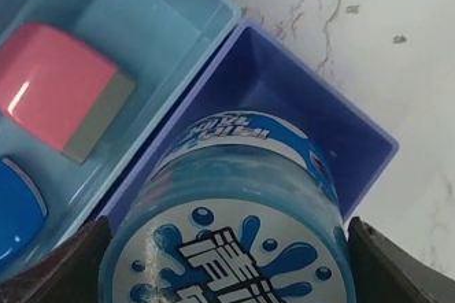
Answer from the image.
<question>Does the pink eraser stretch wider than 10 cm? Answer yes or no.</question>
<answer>No.</answer>
